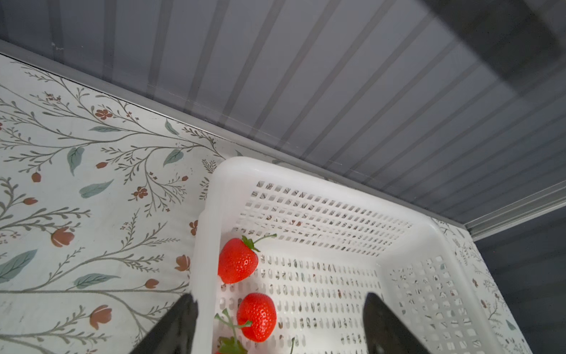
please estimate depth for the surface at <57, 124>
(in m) 0.254 meters
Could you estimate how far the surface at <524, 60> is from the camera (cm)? 34.3 centimeters
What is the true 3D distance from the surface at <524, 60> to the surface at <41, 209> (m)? 0.601 meters
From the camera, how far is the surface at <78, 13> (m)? 0.273 meters
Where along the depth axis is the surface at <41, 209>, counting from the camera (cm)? 21.2 centimeters
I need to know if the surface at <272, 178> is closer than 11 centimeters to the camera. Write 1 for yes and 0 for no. 0
